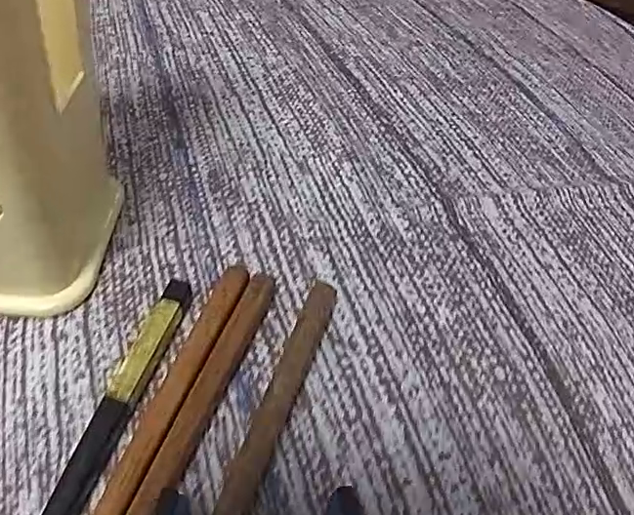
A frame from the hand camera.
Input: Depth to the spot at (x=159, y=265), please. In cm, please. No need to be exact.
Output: 17
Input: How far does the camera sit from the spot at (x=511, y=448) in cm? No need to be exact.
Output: 14
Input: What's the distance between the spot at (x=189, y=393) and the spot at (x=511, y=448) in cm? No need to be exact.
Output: 8
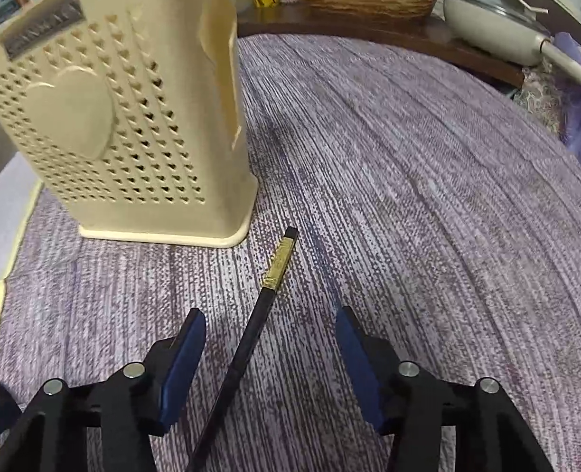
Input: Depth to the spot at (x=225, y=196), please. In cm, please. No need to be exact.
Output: 14
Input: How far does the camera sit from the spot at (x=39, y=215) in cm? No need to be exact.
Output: 19
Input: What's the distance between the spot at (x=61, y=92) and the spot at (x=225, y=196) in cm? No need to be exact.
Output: 9
